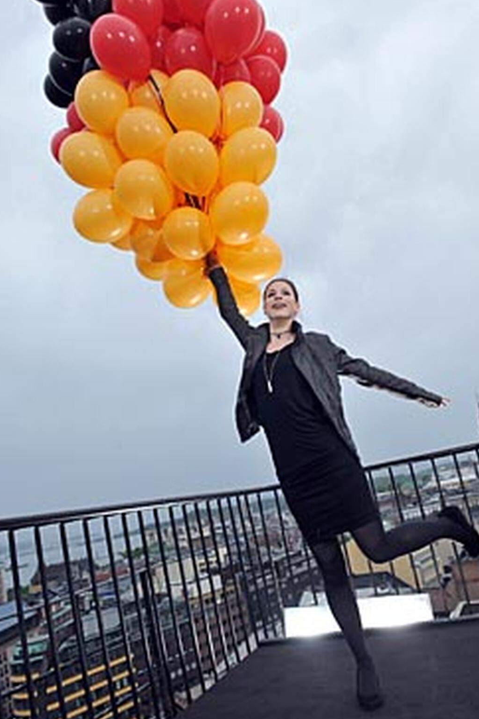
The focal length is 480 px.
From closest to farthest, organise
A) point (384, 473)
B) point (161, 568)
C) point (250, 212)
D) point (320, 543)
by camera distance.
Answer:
1. point (320, 543)
2. point (250, 212)
3. point (161, 568)
4. point (384, 473)

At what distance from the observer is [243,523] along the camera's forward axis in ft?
9.90

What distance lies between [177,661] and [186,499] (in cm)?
70

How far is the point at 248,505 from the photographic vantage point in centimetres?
309

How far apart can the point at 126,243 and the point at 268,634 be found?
2250 millimetres

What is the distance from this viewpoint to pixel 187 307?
2.22 m

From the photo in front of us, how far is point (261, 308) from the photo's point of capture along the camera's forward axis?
223 cm

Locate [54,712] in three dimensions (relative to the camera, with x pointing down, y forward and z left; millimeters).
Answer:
(1201, 1680, 627)

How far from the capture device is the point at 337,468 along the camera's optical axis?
1576mm

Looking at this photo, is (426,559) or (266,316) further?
(426,559)

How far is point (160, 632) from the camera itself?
7.19 ft

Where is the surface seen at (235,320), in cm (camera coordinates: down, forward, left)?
(-15, 187, 1)

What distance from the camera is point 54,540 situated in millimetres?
1697

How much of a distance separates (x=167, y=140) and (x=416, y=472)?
220 centimetres

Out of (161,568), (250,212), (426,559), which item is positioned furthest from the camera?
(426,559)

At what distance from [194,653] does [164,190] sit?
2053 mm

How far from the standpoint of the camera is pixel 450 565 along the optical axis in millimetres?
16180

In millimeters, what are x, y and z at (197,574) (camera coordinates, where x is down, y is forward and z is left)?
(1104, 2519, 218)

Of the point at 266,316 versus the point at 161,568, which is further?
the point at 161,568

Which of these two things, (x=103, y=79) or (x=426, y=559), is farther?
(x=426, y=559)

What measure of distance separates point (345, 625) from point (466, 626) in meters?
1.00

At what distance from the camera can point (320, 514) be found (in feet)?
5.11

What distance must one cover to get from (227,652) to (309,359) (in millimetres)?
1775
